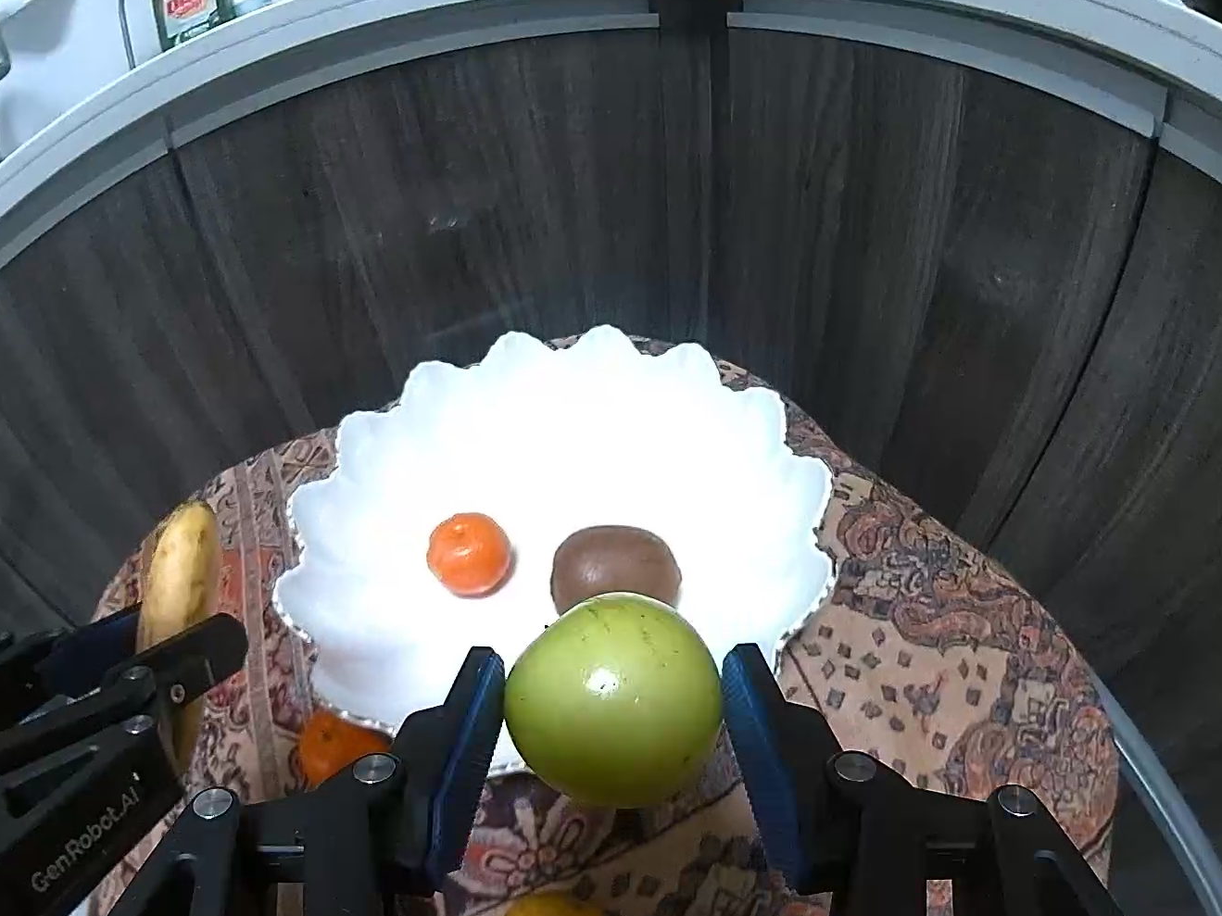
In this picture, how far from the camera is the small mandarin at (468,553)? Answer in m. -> About 0.293 m.
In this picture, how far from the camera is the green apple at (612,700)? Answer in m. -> About 0.103 m.
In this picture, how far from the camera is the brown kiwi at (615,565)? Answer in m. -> About 0.265 m.
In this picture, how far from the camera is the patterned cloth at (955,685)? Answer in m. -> About 0.252 m.
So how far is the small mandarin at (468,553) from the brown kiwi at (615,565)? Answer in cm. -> About 8.2 cm.
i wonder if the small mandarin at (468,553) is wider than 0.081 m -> No.
